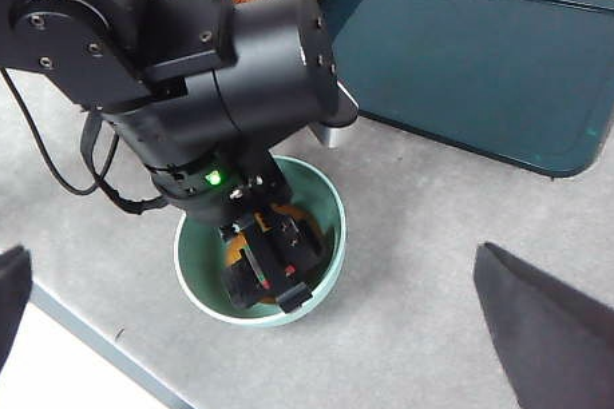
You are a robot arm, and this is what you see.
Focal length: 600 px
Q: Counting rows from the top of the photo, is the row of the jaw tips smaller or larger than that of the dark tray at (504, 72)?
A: Larger
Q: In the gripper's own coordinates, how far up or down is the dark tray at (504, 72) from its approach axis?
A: 0.064 m down
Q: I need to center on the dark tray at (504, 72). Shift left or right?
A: Right
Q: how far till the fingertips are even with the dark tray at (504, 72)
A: 0.345 m
